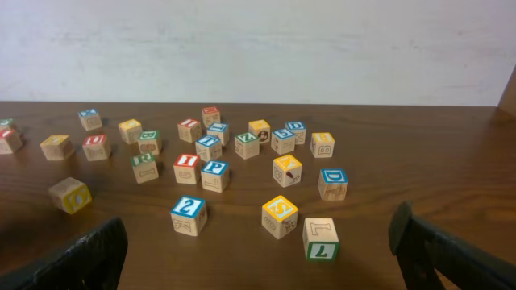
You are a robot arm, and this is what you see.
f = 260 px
[request] Is the green-faced cube at column 246, row 140 right of the gripper or left of it?
[reply] The green-faced cube at column 246, row 140? left.
[request] What forward distance along the tool axis separates the fingertips from the yellow-faced cube at column 68, row 192? No need to be exact.
[reply] Approx. 7 inches.
[request] Which way should the end effector shift to line up with the yellow-faced cube at column 68, row 192, left or right?
[reply] Hmm, left.
[request] Distance from the jaw tips to the green-faced cube at column 246, row 140 along the approach axis? No need to be exact.
[reply] The green-faced cube at column 246, row 140: 12 inches.
